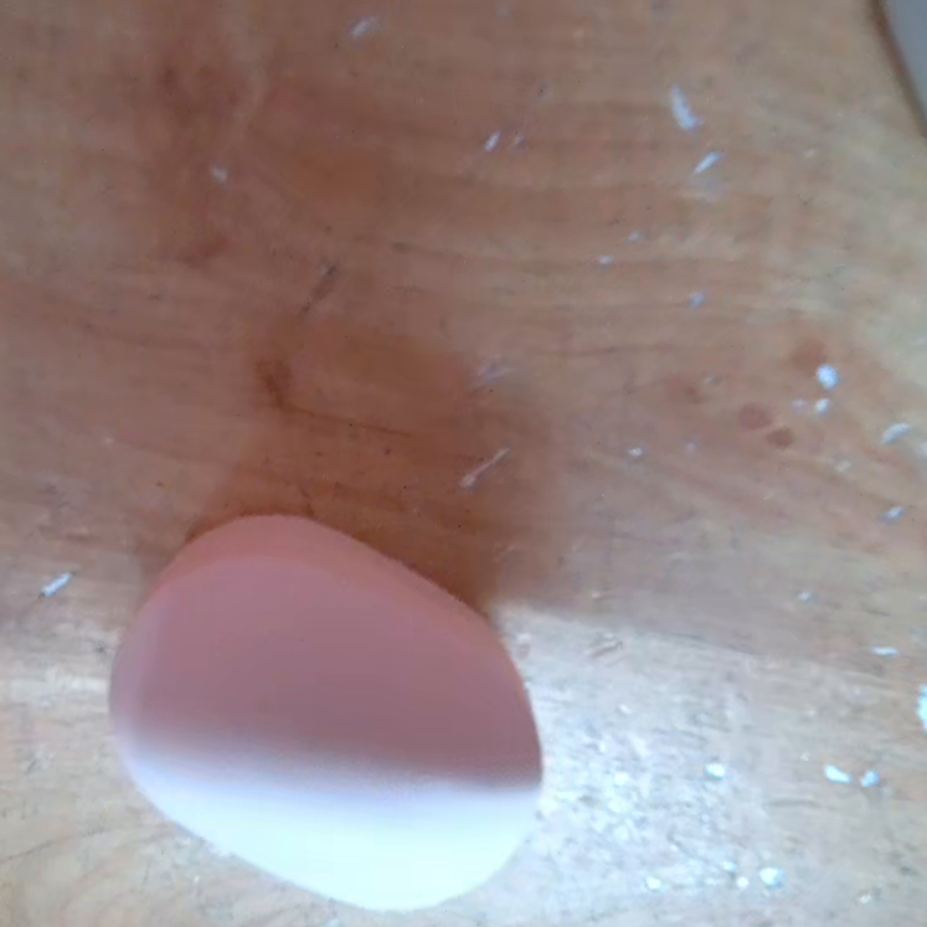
[request] Let me know whether the pink oval headset case near (326, 712) exceeds 4 centimeters in width.
[reply] Yes.
[request] what depth is the pink oval headset case near (326, 712) at
Give it in centimetres. Round it. Answer in a sentence.
[reply] Its depth is about 11 centimeters.
